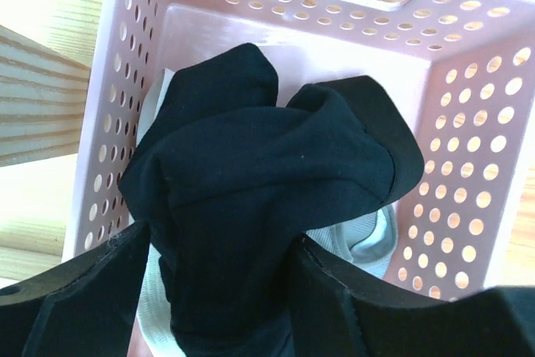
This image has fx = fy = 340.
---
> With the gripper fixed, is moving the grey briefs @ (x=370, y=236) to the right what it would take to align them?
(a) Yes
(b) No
(b)
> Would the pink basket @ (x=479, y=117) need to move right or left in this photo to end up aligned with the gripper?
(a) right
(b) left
(b)
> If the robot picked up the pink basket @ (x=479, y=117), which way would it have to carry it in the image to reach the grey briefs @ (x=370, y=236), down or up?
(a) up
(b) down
(b)
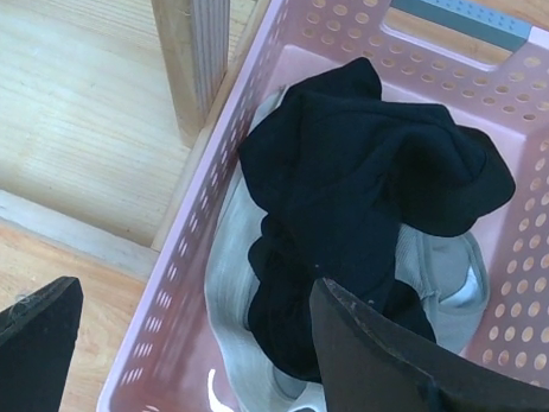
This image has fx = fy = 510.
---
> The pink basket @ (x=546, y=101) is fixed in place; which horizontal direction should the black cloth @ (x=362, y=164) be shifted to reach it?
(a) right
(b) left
(a)
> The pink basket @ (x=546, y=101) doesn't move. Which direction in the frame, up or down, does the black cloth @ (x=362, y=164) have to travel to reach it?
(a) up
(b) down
(a)
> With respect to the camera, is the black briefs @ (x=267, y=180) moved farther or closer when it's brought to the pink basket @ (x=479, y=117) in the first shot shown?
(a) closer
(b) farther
(b)
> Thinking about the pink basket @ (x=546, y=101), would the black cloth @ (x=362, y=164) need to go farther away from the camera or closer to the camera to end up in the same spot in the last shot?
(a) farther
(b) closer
(a)
